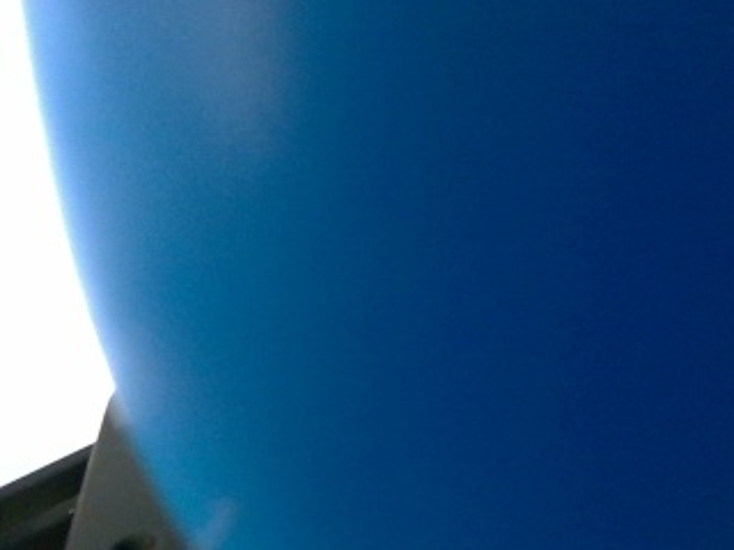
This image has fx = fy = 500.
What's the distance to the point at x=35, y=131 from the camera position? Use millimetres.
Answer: It's 244 mm away.
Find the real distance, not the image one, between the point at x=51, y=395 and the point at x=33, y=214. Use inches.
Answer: Around 3.5 in, point to point.
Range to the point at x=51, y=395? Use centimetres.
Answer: I'd say 16.9 cm.
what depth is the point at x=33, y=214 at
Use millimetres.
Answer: Maybe 214 mm.
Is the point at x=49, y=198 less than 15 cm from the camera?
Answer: No.
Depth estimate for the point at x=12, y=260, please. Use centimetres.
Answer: Roughly 20.1 cm from the viewpoint.
